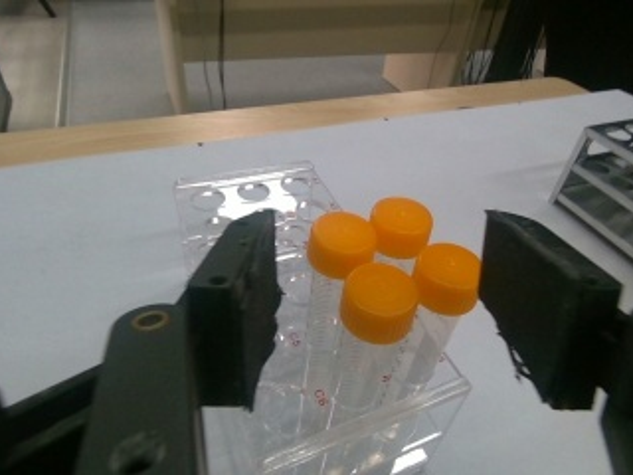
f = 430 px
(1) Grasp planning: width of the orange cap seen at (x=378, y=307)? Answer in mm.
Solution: Around 20 millimetres
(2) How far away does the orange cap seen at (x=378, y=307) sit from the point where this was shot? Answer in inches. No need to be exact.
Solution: Around 4 inches
